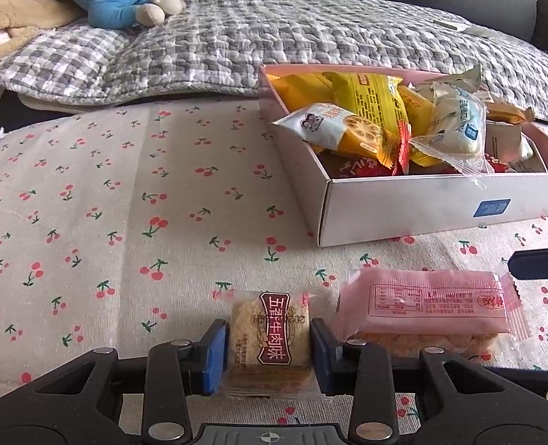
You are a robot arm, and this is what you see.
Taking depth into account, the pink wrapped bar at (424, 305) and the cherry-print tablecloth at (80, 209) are 22.6 centimeters apart.
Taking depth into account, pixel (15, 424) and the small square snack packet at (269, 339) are 10.0 centimeters apart.
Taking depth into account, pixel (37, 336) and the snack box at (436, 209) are 24.0 centimeters apart.
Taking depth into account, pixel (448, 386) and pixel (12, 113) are 47.2 centimeters apart.
